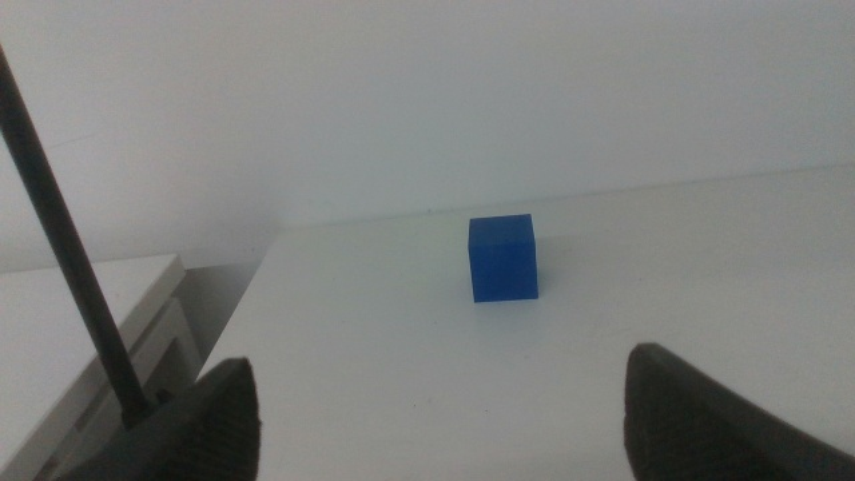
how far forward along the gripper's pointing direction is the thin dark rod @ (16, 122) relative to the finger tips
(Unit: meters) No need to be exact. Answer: Around 0.29 meters forward.
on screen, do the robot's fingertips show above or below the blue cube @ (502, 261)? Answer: In the picture, the robot's fingertips are below the blue cube @ (502, 261).
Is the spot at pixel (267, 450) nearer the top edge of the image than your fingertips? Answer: No.
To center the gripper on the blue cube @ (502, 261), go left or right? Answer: Right!
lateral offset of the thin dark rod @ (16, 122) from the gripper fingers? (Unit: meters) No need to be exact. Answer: It comes to 0.26 meters left.
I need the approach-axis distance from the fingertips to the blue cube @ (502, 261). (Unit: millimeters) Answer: Looks like 319 millimeters.
